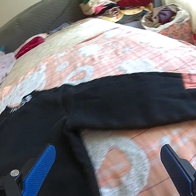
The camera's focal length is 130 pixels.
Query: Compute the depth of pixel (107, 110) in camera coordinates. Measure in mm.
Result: The depth is 222 mm.
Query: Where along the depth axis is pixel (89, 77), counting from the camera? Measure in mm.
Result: I'd estimate 343 mm.
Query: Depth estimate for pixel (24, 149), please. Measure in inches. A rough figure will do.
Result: It's about 9 in away.
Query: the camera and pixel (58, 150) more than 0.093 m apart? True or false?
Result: true
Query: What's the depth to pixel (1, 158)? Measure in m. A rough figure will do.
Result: Roughly 0.23 m from the viewpoint.
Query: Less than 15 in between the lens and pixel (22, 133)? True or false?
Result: true
